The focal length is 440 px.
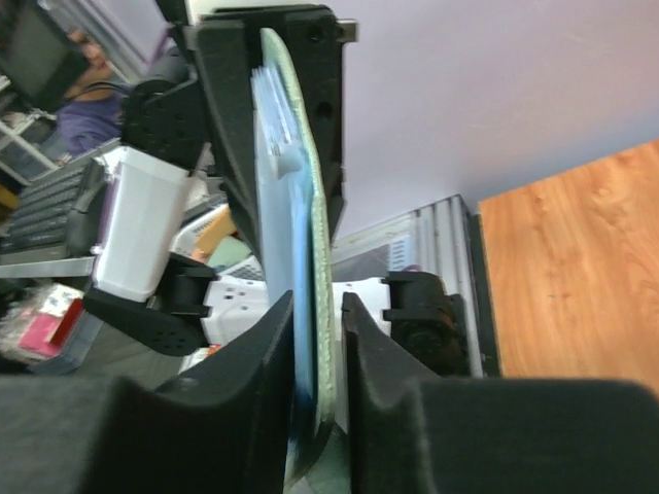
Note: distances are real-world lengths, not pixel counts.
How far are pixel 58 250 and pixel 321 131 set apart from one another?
0.523 metres

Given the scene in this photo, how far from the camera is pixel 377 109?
2.140ft

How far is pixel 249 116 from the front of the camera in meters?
0.194

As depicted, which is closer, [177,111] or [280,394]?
[280,394]

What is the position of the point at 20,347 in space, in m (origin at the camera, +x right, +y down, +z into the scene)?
(-2.097, 0.681, 3.031)

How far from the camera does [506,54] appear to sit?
0.570 meters

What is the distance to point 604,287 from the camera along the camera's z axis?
0.497 m

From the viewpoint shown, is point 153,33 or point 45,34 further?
point 153,33

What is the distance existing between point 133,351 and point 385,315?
9.033 ft

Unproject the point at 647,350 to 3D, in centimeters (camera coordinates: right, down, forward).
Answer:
(31.8, 10.4, 43.2)

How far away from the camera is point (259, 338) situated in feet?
0.330

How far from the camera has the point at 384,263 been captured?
2.420 ft

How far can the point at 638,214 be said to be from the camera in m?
0.530

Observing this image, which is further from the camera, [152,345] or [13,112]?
[13,112]

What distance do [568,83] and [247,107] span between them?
0.553 metres

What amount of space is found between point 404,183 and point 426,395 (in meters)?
0.727

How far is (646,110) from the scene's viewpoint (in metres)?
0.590
